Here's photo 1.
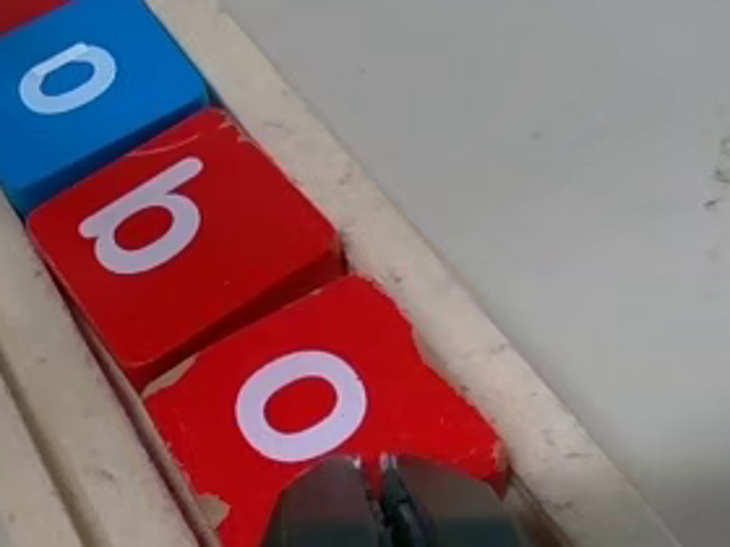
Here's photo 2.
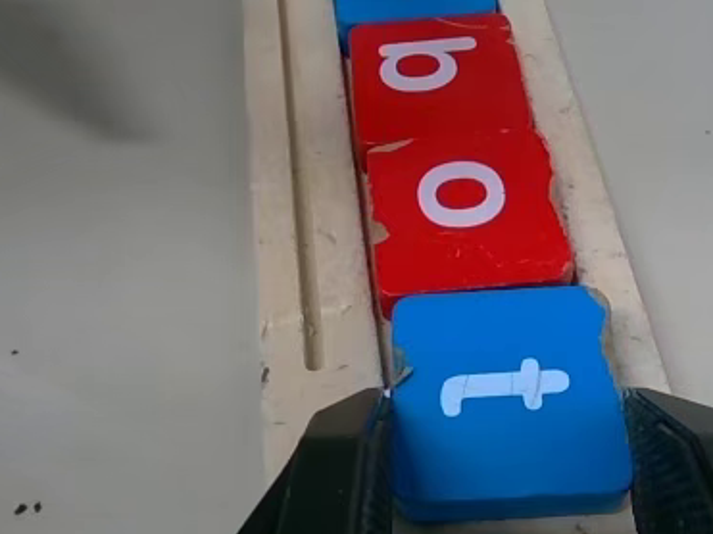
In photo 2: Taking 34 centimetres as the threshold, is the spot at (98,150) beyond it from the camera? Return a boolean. False
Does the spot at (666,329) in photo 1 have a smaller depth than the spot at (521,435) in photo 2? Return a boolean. False
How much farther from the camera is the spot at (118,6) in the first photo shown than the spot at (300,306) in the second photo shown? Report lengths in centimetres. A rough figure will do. 3 centimetres.
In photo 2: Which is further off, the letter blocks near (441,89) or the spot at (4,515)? The letter blocks near (441,89).
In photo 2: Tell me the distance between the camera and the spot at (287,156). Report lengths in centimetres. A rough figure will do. Around 14 centimetres.
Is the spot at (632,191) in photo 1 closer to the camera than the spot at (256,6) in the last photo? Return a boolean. True
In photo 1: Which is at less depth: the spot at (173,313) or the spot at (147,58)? The spot at (173,313).
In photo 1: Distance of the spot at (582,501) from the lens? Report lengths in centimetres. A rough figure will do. Around 11 centimetres.
